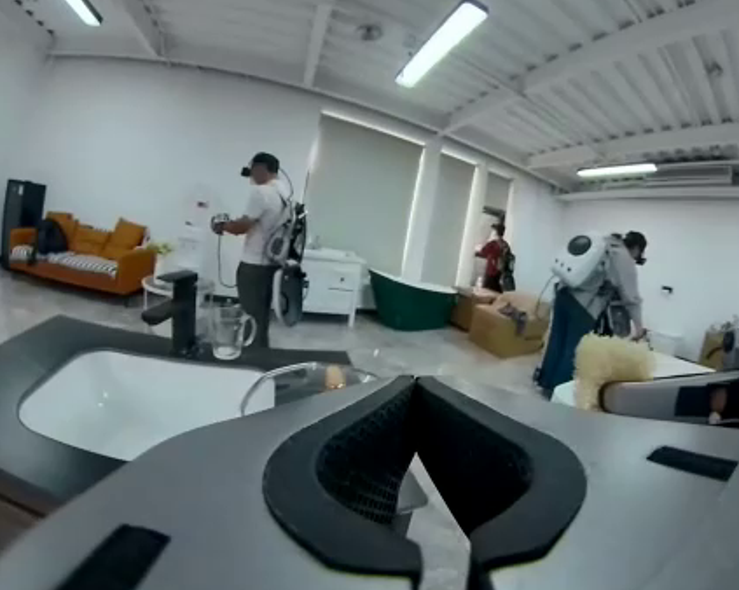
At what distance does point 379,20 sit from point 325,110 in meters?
1.537

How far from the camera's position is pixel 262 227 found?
1.692 meters

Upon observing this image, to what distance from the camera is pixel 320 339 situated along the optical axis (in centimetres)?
259.5

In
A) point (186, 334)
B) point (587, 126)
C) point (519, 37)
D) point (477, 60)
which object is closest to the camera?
point (186, 334)

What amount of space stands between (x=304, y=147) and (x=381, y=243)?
1614mm

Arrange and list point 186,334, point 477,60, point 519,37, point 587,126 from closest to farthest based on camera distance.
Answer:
1. point 186,334
2. point 519,37
3. point 477,60
4. point 587,126

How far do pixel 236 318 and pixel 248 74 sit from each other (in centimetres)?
324.8

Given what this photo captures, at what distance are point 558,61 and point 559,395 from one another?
2.517 m

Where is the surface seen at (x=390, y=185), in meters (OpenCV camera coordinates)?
(0.266, -1.497, 3.421)

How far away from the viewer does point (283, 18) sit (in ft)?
5.197

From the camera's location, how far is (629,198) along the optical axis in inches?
115.43

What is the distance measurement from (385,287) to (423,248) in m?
1.042

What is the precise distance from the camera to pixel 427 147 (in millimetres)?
3372

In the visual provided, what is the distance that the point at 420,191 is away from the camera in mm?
3507

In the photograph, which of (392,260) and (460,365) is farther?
(392,260)

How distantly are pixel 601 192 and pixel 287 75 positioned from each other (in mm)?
5114

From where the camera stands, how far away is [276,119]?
273.8cm

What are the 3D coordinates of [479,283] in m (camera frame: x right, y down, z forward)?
(1.771, -0.152, 4.056)

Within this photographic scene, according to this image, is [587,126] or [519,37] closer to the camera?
[519,37]

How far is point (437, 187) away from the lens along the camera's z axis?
3.588 metres

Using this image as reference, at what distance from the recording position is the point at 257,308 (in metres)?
1.847

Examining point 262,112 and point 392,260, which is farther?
point 392,260

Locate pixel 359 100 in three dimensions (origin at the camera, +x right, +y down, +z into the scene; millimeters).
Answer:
(-198, -2351, 2708)
